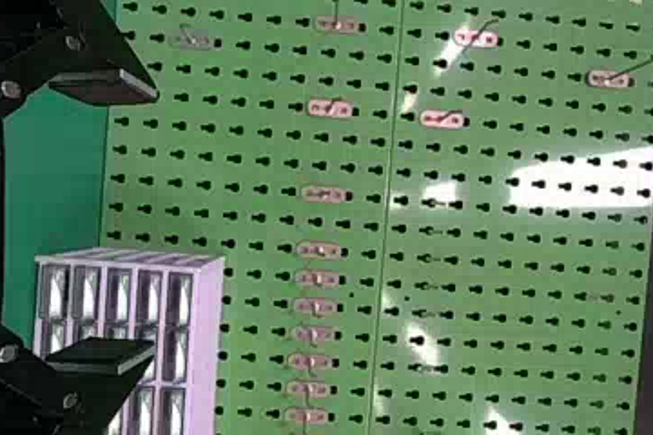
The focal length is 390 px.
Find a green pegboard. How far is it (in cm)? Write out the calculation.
Pixel: (490, 227)
Opposite edges: (104, 217), (650, 217)
Apparent size = 650 - 104 = 546 px
Real size ≈ 99.0 cm
Distance = focal length × real size / apparent size = 390 × 99.0 / 546 = 70.7 cm
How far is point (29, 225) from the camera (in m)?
0.517
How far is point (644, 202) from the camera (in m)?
0.717
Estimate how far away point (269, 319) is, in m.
0.698
